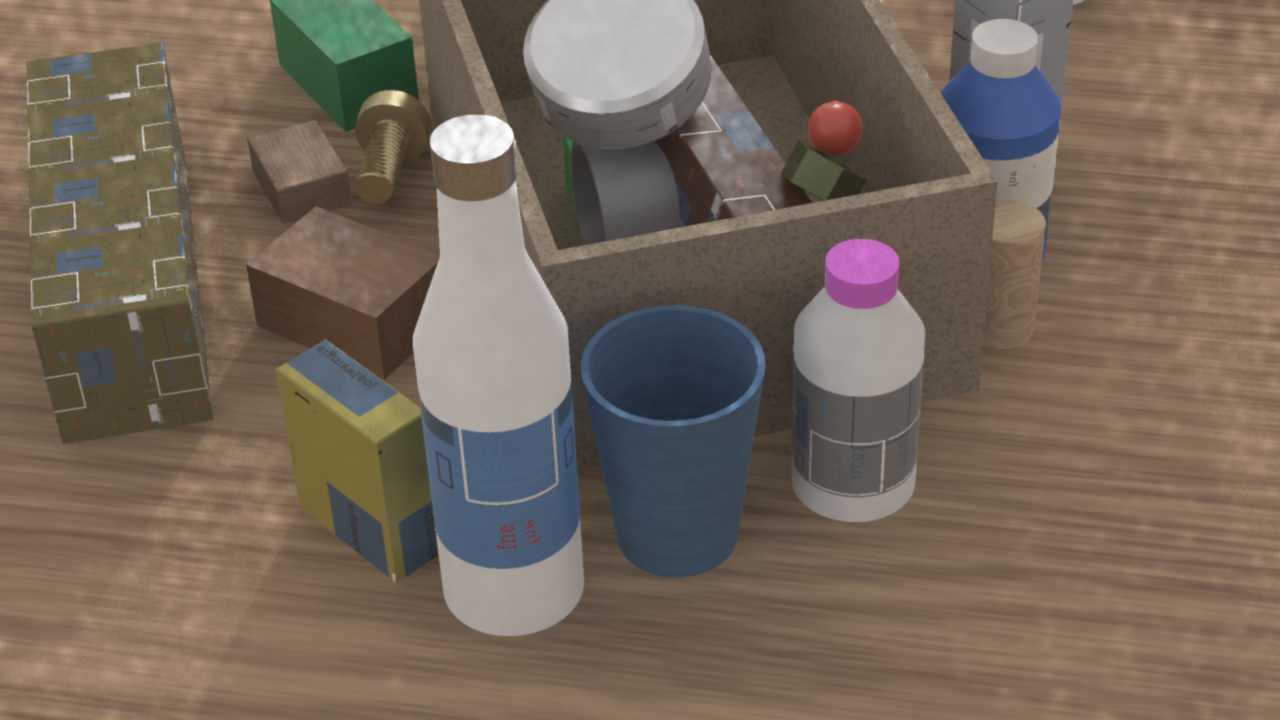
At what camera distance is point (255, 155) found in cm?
119.3

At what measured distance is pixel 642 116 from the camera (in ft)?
3.46

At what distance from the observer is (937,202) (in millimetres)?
987

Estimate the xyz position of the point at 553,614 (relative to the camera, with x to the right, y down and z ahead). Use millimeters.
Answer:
(-36, 106, 960)

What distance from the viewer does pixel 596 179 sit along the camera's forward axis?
3.528ft

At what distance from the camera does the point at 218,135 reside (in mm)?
1241

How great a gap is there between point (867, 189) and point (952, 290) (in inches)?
5.55

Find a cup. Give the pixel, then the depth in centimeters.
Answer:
[674,462], 92.7 centimeters

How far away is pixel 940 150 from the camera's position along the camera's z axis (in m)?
1.03

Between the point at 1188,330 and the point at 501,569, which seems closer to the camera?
the point at 501,569

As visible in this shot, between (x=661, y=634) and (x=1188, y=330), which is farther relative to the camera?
(x=1188, y=330)

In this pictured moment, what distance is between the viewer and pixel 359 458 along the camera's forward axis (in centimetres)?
95.0

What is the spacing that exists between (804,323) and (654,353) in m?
0.07

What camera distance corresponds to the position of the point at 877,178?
113.0 cm

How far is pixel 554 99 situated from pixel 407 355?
0.14m

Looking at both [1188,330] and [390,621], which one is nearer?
[390,621]

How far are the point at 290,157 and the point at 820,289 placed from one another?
0.33m

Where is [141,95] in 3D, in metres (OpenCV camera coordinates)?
(-0.247, -0.131, 1.145)
